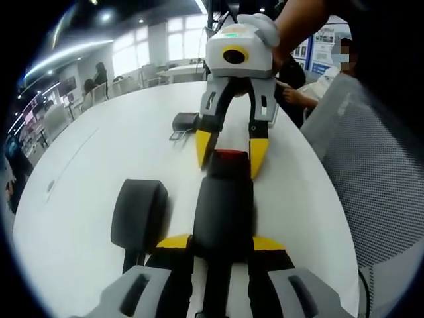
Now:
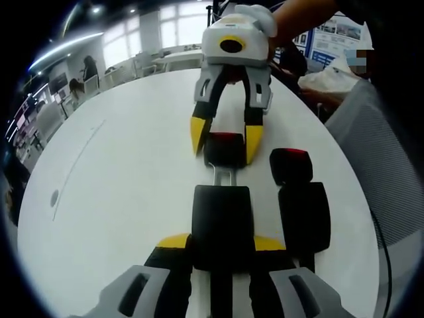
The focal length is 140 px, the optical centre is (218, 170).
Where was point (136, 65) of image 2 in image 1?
[143, 76]
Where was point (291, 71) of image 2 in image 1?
[289, 84]
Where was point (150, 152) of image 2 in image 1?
[120, 153]
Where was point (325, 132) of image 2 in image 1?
[298, 136]
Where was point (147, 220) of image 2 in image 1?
[102, 202]
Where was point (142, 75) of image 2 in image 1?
[147, 86]
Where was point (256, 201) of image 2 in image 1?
[183, 197]
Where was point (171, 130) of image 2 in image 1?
[141, 136]
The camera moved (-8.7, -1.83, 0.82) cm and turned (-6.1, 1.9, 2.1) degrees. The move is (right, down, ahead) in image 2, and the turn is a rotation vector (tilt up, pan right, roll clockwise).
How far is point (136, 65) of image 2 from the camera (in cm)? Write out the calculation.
In image 1: (143, 76)
Lens distortion: too large to triangulate
Depth ~ 220.4 cm
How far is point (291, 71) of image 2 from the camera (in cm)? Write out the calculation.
In image 1: (289, 84)
Lens distortion: too large to triangulate
Depth ~ 112.1 cm
